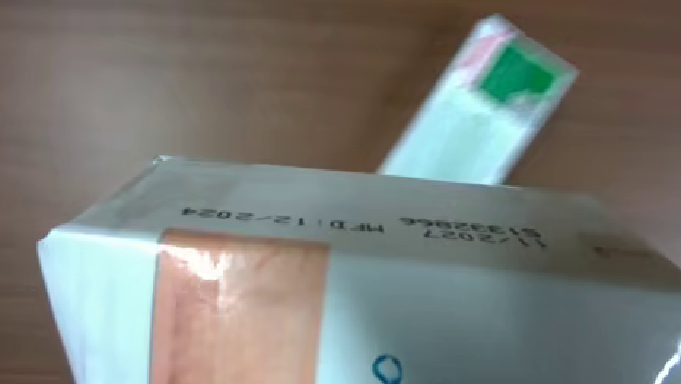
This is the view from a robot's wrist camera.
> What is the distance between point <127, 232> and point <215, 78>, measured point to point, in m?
roughly 0.216 m
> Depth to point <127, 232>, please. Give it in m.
roughly 0.053 m
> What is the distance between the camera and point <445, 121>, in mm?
roughly 231 mm
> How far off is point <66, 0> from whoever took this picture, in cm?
roughly 25.4 cm
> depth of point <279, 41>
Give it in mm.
roughly 257 mm
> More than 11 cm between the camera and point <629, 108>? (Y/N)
Y
